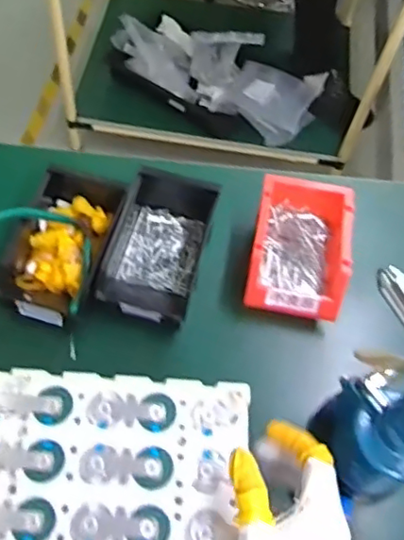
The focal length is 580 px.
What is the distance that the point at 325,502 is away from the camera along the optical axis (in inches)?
17.61

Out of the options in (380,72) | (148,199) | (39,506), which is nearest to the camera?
(39,506)

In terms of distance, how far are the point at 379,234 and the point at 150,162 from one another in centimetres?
35.6

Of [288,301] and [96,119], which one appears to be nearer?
[288,301]

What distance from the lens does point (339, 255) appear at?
0.68 metres

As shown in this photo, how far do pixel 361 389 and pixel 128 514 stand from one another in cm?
23.4

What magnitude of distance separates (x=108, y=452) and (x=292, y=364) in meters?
0.32

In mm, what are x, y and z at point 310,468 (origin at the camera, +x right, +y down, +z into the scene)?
(79, 145, 445)

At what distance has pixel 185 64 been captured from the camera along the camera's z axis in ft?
6.00

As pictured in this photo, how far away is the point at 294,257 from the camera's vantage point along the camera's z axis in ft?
2.33

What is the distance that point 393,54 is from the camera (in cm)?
137.0

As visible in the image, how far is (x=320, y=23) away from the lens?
1.82 m

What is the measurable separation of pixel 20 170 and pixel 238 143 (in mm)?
970

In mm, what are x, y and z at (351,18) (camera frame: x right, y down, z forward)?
(533, -897, 2034)

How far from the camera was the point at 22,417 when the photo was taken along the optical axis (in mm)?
483

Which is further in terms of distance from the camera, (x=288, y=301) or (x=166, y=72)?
(x=166, y=72)

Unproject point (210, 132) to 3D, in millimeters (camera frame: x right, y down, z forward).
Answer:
(24, -411, 1714)

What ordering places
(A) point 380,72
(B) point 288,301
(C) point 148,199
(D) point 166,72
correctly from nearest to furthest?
(B) point 288,301 < (C) point 148,199 < (A) point 380,72 < (D) point 166,72

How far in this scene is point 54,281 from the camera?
689mm

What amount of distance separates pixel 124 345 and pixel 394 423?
1.037 ft

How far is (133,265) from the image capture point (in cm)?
72.4

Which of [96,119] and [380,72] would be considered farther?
[96,119]

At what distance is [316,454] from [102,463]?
16.6cm
